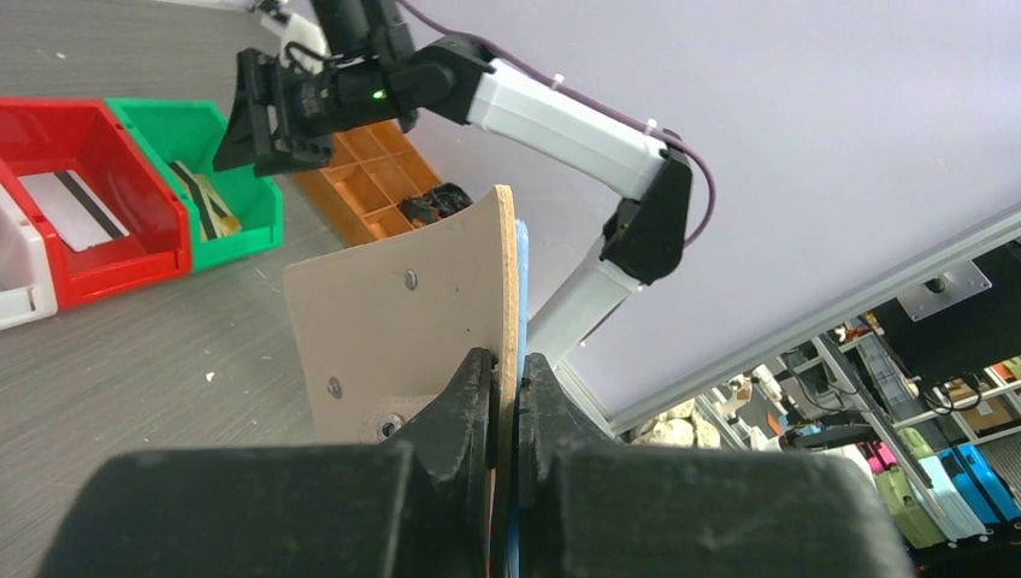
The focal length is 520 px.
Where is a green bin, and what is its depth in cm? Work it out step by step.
Location: (175, 127)
Endpoints: (168, 100), (249, 254)
Span in pixels = √((249 − 168)² + (254 − 100)²) = 174 px
Physical span ≈ 18.6 cm
Depth = focal length × physical span / span in pixels = 520 × 18.6 / 174 = 55.6 cm
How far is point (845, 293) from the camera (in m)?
0.793
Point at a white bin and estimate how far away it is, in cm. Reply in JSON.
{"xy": [27, 279], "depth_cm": 40.6}
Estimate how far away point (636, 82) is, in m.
0.792
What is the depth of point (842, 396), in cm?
97.7
